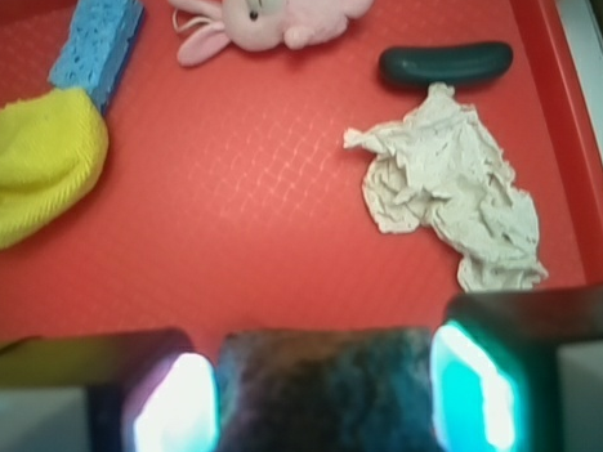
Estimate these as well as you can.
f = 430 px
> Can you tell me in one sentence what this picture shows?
A gripper's view of a red tray holding a pink bunny toy, a blue sponge, a yellow cloth item, a dark green cucumber-shaped object and a crumpled piece of whitish paper.
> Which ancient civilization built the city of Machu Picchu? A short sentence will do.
The Inca built Machu Picchu.
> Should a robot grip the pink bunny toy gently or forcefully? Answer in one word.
Gently
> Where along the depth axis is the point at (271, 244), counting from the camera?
0.222 metres
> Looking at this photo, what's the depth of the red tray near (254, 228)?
0.222 metres
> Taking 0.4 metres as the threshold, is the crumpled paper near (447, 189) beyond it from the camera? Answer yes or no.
No
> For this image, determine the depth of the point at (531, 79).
0.223 metres
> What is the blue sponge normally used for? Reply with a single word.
Cleaning
